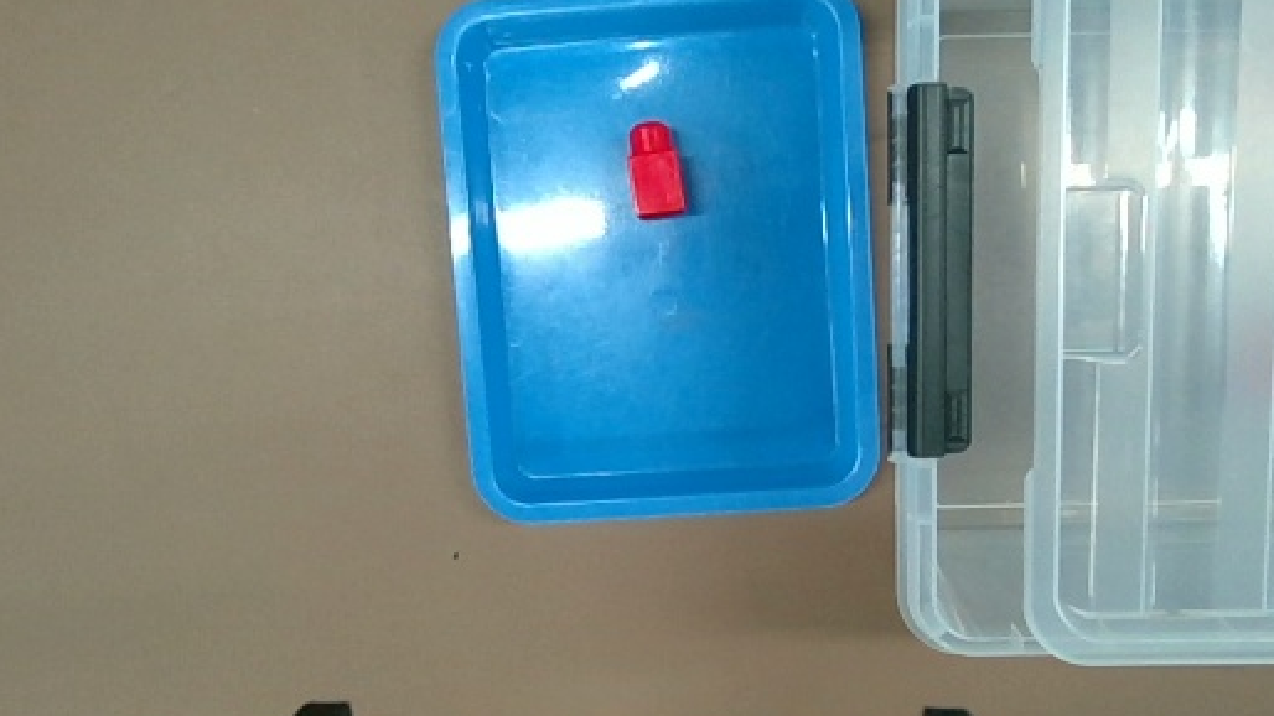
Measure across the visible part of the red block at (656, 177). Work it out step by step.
Actual size ≈ 6.0 cm
Endpoints: (647, 122), (663, 217)
Size in the image = √((663 - 647)² + (217 - 122)²) = 96 px
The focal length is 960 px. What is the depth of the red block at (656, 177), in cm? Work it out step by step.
Depth = focal length × actual size / size in the image = 960 × 6.0 / 96 = 60.0 cm
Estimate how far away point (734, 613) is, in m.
0.653
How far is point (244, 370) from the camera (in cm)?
64.1
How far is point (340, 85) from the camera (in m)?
0.618
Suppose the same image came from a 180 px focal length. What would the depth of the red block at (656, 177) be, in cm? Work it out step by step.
Depth = focal length × actual size / size in the image = 180 × 6.0 / 96 = 11.2 cm
